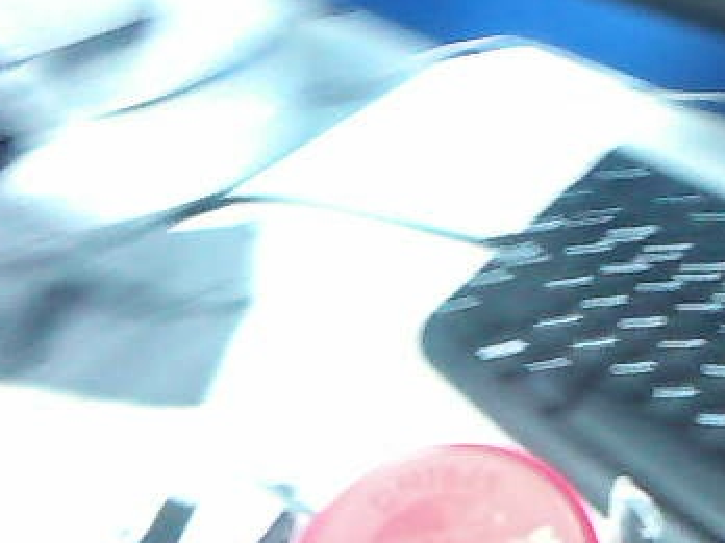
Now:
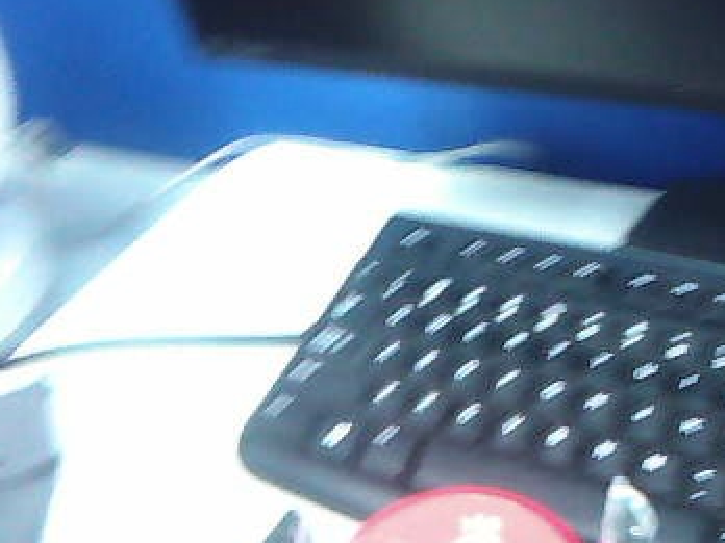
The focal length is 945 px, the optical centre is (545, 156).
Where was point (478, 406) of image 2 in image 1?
[653, 364]
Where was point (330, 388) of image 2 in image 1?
[514, 301]
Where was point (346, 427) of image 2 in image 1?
[521, 345]
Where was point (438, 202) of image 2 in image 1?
[663, 143]
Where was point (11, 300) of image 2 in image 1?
[259, 140]
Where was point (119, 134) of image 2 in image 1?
[386, 7]
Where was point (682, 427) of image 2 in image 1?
out of view
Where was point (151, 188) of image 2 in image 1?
[402, 64]
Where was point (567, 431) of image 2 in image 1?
out of view
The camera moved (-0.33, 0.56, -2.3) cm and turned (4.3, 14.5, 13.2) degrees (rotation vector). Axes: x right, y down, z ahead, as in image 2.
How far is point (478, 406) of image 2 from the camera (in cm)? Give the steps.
In image 1: (653, 364)
Lens distortion: small
Without the rotation = (653, 364) rotated by (-4.3, -14.5, -13.2) degrees = (468, 436)
Shift in y = 436 - 406 = 30 px
Pixels from centre = 436 - 156 = 280 px
Depth = (focal length · move down - pixels from centre · move ahead) / shift = (945 · 0.56 - 280 · (-2.3)) / 30 = (529.2 - (-644)) / 30 = 1173.2 / 30 = 39.1 cm
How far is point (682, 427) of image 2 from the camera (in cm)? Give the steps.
In image 1: out of view, so can't triangulate
Depth by eye ≈ 36.0 cm
